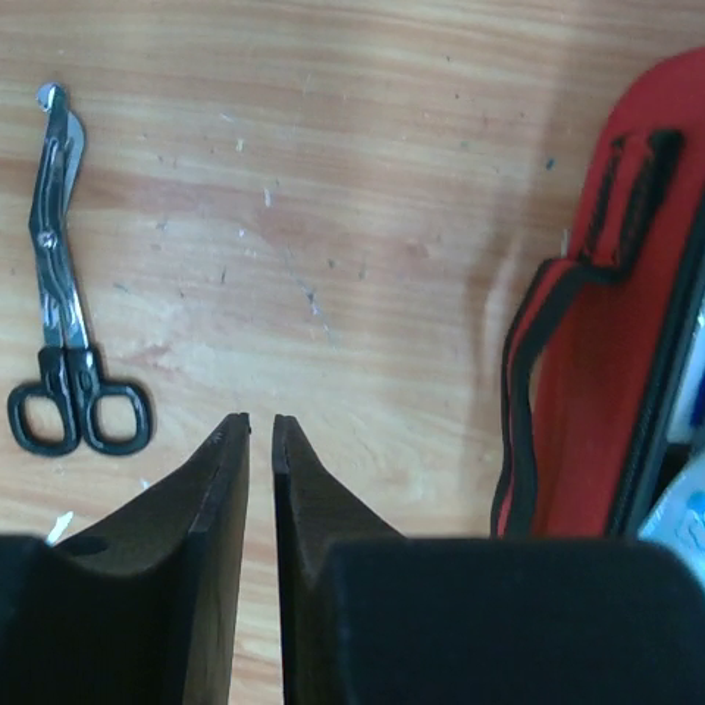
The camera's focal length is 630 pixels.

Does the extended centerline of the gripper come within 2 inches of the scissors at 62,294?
No
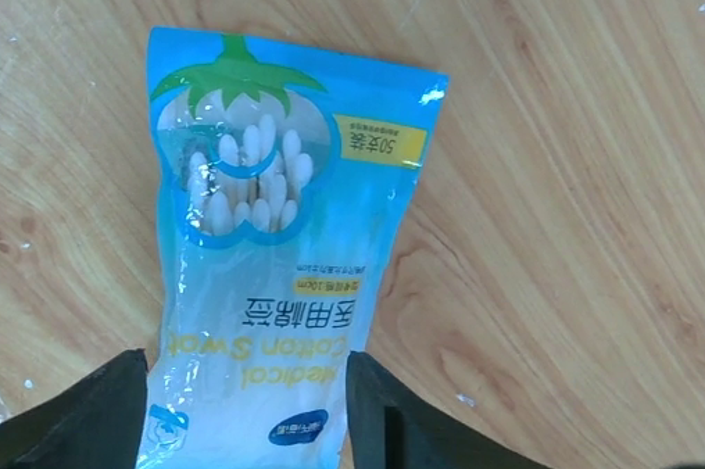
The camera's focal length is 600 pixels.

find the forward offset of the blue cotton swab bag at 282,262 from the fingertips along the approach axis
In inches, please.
1.9
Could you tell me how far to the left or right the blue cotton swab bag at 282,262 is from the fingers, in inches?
right: 0.4
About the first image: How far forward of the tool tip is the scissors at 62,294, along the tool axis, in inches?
3.7
